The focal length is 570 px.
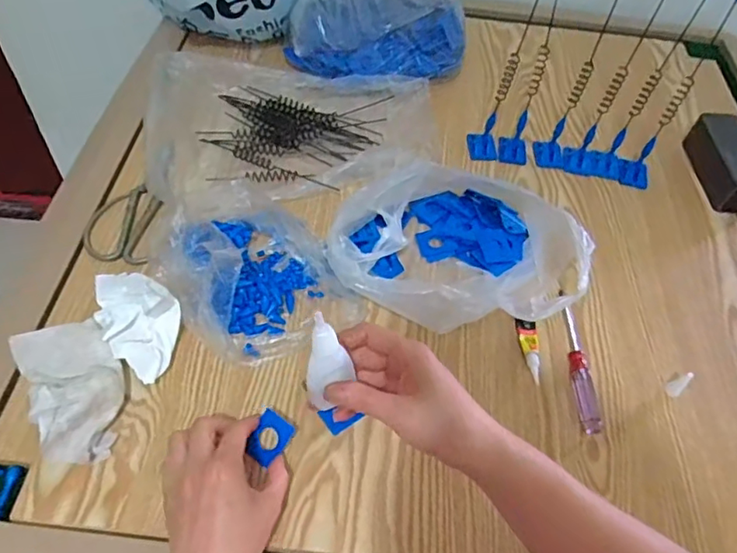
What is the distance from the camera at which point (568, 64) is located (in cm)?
86.2

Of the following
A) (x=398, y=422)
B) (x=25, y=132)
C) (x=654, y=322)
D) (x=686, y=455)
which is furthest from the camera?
(x=25, y=132)

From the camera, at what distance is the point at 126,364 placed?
0.506 meters

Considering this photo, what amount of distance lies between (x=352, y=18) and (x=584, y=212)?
0.384m

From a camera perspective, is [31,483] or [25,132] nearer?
[31,483]

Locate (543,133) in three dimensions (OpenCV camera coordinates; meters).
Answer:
(0.234, -0.192, 0.762)

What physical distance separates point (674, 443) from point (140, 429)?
47.4 centimetres

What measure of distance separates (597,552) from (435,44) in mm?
648

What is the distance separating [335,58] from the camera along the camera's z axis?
76.0 cm

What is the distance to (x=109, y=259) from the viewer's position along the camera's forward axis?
0.588 metres

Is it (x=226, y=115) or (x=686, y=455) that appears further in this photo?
(x=226, y=115)

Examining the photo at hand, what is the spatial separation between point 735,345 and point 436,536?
1.240 ft

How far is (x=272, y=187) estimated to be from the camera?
2.171 ft

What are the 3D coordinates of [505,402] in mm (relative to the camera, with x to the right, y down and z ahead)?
(128, 118, 532)

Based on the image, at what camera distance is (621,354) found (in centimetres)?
57.5

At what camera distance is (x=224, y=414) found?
499 millimetres

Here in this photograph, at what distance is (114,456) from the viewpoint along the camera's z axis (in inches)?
18.54

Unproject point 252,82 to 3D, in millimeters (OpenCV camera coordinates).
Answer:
(-156, -260, 759)

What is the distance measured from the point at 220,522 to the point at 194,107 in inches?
21.17

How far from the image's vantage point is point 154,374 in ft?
1.671

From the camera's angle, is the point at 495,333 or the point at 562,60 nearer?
the point at 495,333

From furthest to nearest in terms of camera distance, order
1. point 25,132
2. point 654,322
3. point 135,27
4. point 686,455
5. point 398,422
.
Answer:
point 25,132 > point 135,27 > point 654,322 > point 686,455 > point 398,422
